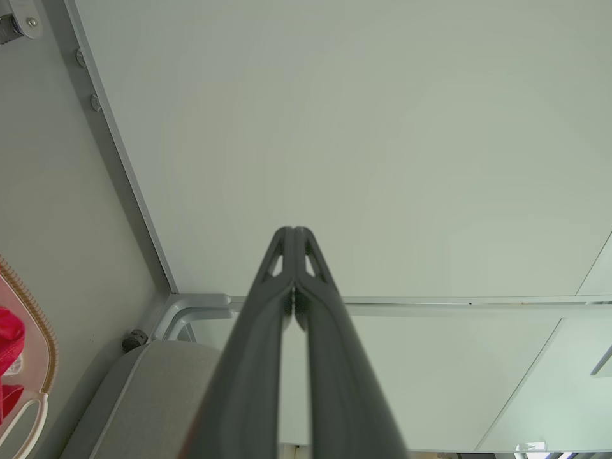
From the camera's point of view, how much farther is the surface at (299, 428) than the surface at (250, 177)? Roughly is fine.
72 cm
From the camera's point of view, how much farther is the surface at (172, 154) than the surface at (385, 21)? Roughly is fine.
15 cm
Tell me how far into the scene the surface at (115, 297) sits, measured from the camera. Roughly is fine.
75 cm
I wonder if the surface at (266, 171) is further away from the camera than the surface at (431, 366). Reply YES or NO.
NO
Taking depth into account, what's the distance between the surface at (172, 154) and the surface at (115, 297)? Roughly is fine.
39 cm
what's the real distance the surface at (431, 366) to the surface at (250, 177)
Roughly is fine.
88 cm
